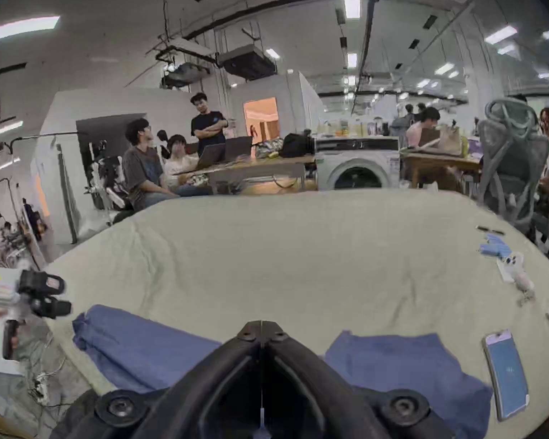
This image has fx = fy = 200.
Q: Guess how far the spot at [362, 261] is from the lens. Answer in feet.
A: roughly 1.4 feet
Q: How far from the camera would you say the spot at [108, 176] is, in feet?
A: roughly 8.0 feet
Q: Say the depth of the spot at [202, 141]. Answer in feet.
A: roughly 8.0 feet
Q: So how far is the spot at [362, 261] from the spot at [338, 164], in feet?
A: roughly 3.4 feet
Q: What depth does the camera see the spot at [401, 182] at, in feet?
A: roughly 4.1 feet
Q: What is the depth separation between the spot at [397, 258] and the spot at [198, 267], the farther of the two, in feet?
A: roughly 0.2 feet
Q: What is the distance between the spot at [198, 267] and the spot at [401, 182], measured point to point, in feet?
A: roughly 4.5 feet
